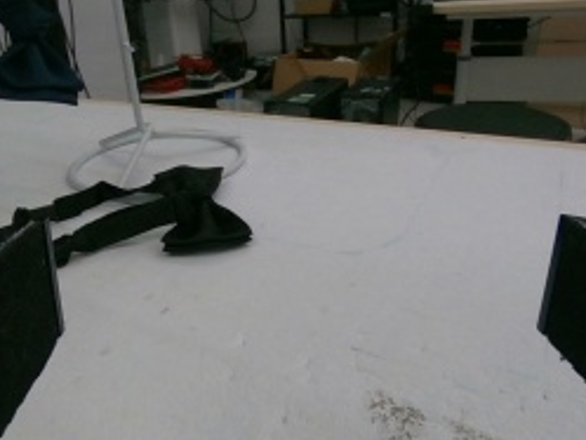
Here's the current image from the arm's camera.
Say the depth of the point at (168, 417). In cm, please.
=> 17.2 cm.
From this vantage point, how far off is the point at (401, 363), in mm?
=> 195 mm.
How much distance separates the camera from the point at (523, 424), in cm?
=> 17.0 cm.
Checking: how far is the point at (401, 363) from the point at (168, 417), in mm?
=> 87 mm.
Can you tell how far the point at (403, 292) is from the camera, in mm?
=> 234 mm.
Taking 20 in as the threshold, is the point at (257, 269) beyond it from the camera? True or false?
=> False.
